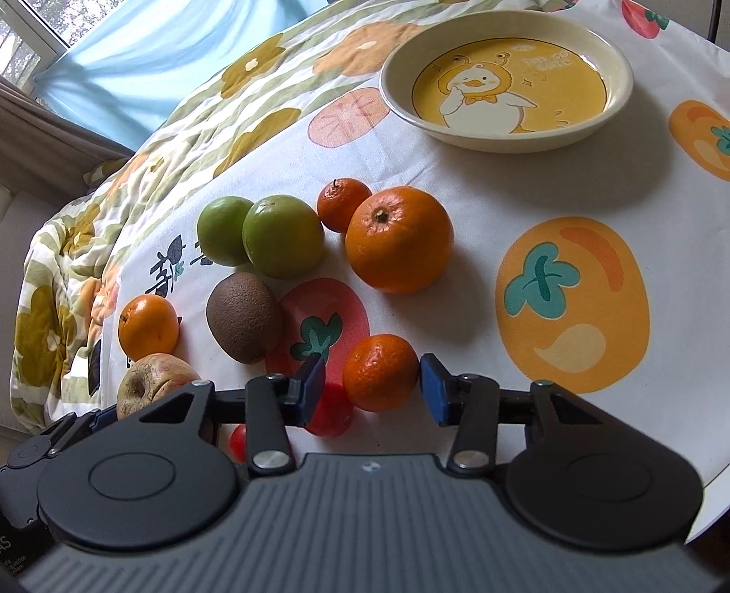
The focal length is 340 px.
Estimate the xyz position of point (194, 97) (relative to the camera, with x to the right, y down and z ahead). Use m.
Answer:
(-0.635, -0.670, 0.985)

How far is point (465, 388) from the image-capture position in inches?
3.80

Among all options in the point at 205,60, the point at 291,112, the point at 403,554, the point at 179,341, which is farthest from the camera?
the point at 205,60

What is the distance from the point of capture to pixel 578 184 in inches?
6.87

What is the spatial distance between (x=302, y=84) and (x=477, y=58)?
588mm

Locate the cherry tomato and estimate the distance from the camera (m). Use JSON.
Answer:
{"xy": [330, 411], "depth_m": 0.160}

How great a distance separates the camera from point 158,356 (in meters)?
0.188

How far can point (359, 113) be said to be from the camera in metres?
0.281

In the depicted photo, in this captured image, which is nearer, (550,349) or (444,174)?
(550,349)

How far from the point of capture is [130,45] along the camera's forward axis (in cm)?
90.9

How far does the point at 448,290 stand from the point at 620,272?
0.099 m

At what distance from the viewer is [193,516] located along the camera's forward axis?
0.038 meters

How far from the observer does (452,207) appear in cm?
20.3

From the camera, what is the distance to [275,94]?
29.10 inches

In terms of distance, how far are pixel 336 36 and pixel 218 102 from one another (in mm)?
433

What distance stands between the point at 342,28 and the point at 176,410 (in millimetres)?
1043

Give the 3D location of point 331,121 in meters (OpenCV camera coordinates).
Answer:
(-0.035, -0.150, 0.293)

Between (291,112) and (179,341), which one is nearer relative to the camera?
(179,341)

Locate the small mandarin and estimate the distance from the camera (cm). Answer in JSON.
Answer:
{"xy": [380, 372], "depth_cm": 15.0}
